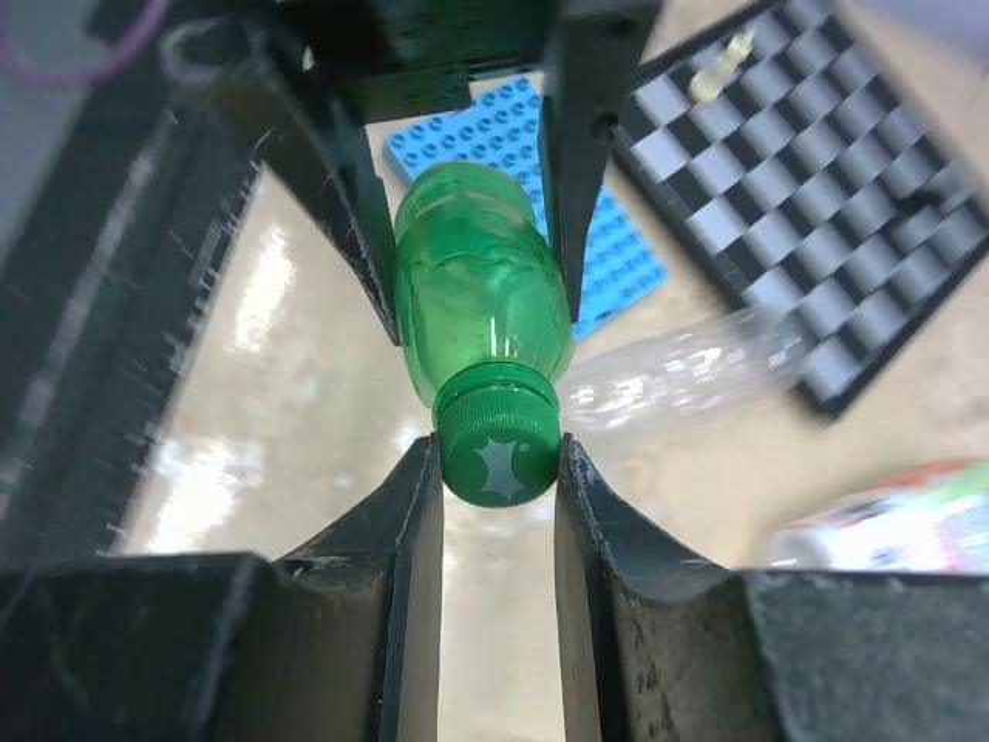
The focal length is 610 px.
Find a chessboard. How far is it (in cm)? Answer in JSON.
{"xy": [808, 186], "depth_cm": 50.8}
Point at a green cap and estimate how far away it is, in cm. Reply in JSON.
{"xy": [496, 413], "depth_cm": 13.8}
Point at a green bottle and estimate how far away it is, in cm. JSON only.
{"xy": [486, 333], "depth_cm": 16.1}
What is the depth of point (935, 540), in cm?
39.1
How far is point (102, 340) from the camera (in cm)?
35.0
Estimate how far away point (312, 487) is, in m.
0.369
